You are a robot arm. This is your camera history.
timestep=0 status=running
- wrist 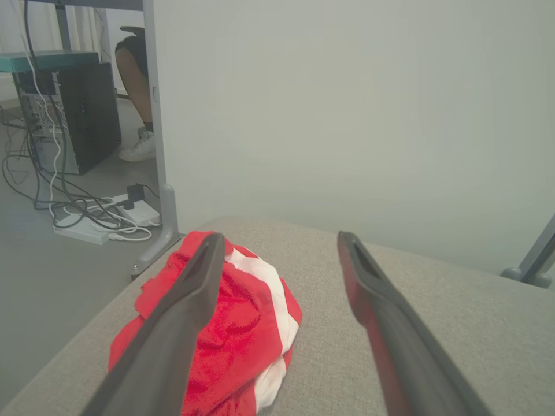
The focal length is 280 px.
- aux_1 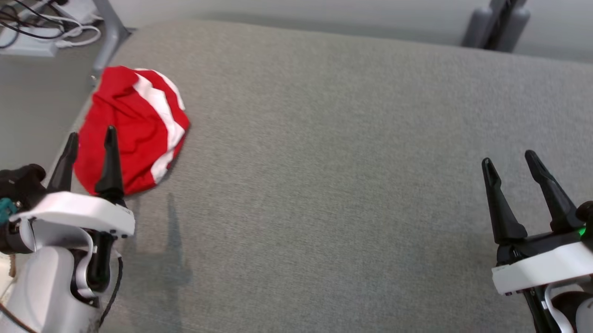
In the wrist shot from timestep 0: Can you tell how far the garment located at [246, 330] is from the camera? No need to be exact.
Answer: 26 cm
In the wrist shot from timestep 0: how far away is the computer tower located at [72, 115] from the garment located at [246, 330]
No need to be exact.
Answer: 147 cm
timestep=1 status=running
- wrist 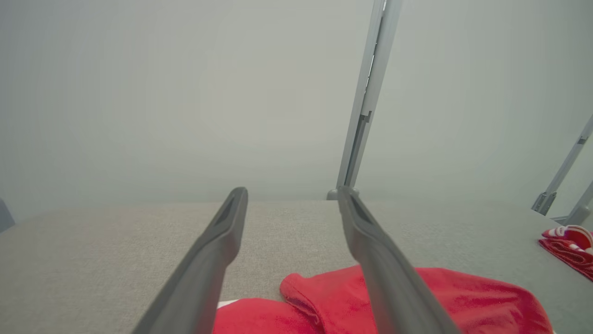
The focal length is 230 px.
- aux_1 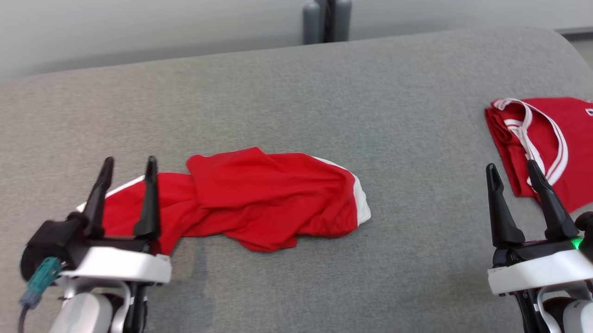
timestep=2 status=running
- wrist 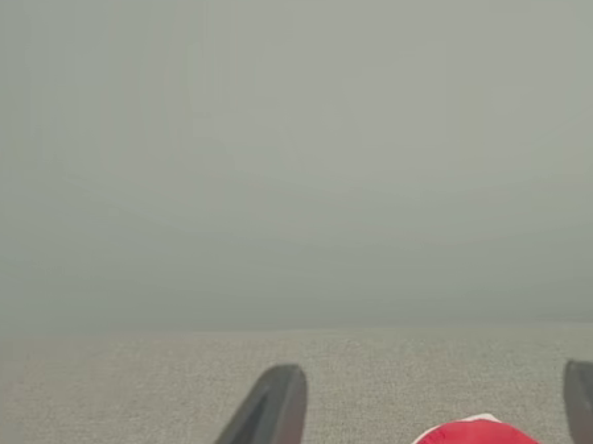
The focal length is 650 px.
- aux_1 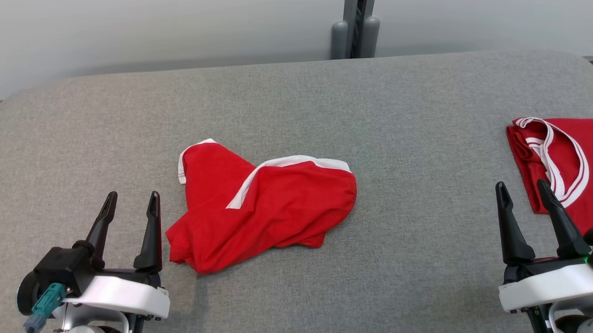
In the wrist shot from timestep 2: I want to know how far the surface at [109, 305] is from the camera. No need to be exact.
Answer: 76 cm
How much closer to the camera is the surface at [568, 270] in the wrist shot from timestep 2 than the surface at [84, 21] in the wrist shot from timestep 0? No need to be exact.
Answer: 209 cm
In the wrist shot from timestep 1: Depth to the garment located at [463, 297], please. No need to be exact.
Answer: 20 cm
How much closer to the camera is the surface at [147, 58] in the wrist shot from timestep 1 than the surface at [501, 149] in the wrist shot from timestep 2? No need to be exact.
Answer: 17 cm
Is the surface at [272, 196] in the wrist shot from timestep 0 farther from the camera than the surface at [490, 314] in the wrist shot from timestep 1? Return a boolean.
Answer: true
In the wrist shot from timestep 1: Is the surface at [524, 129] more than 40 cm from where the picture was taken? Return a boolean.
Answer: true
